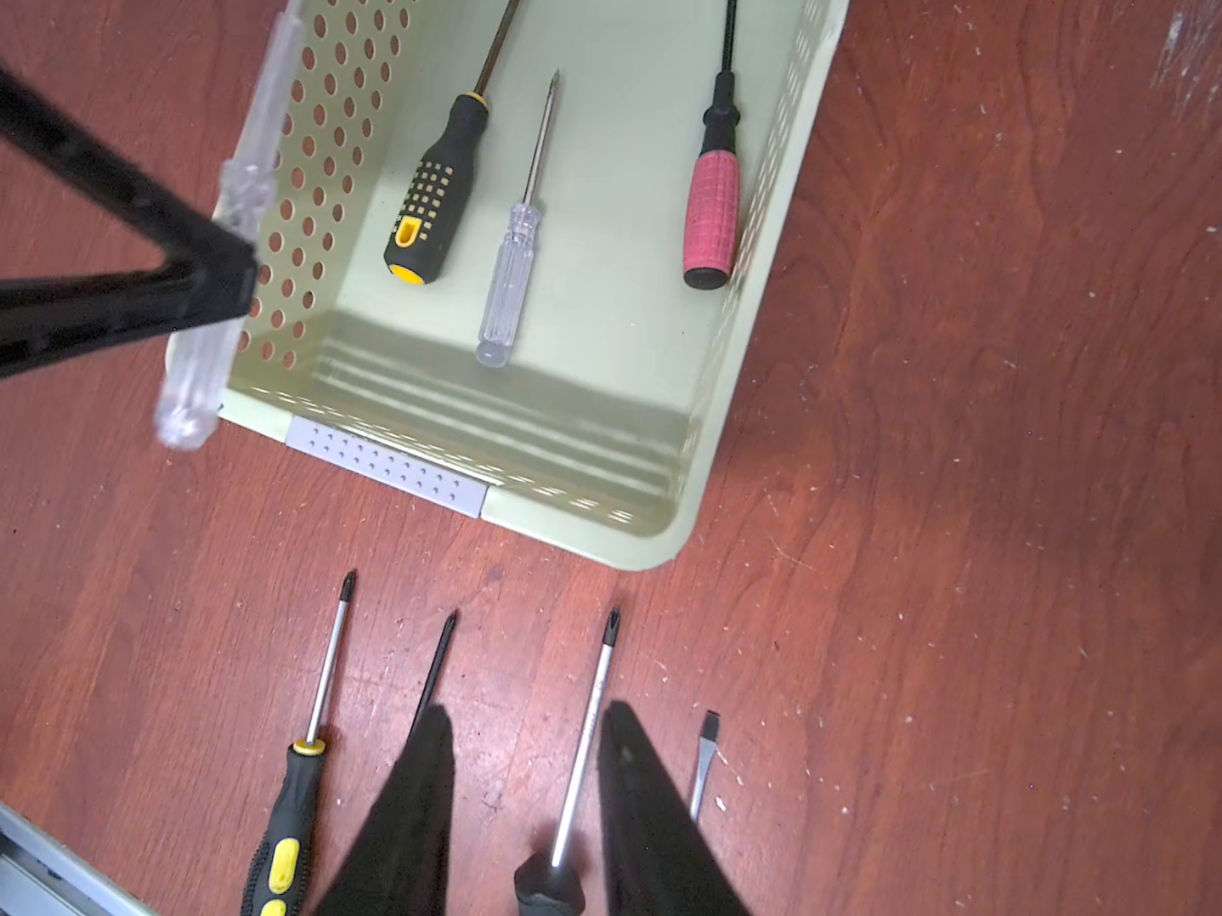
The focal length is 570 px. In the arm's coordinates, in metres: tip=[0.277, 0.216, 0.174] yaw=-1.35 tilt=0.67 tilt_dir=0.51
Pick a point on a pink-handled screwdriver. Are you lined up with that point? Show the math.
Pink-handled screwdriver: at (714, 190)
Where the gripper would land, going straight down: (623, 608)
Offset right in the picture ≈ 0.044 m
Offset up in the picture ≈ 0.168 m
Picture right, in the arm's axes = (cos(yaw), sin(yaw)) = (cos(-1.35), sin(-1.35)) = (0.219, -0.976)
Picture up, in the arm's axes = (-sin(yaw), cos(yaw)) = (0.976, 0.219)
Move = offset right × picture right + offset up × picture up = 0.044 × (0.219, -0.976) + 0.168 × (0.976, 0.219) = (0.174, -0.006) m
New position = tip + move = (0.277, 0.216) + (0.174, -0.006) = (0.451, 0.210) m
Length of the move = √(0.174² + (-0.006)²) = 0.174 m
Lined up (within 0.02 m)? 0.174 ≥ 0.02, so no
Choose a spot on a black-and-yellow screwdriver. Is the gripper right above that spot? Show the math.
Black-and-yellow screwdriver: at (442, 183)
Where the gripper would land, going straight down: (623, 608)
Offset right in the picture ≈ -0.081 m
Offset up in the picture ≈ 0.185 m
Picture right, in the arm's axes = (cos(yaw), sin(yaw)) = (cos(-1.35), sin(-1.35)) = (0.219, -0.976)
Picture up, in the arm's axes = (-sin(yaw), cos(yaw)) = (0.976, 0.219)
Move = offset right × picture right + offset up × picture up = -0.081 × (0.219, -0.976) + 0.185 × (0.976, 0.219) = (0.163, 0.120) m
New position = tip + move = (0.277, 0.216) + (0.163, 0.120) = (0.440, 0.336) m
Length of the move = √(0.163² + 0.120²) = 0.202 m
Lined up (within 0.02 m)? 0.202 ≥ 0.02, so no
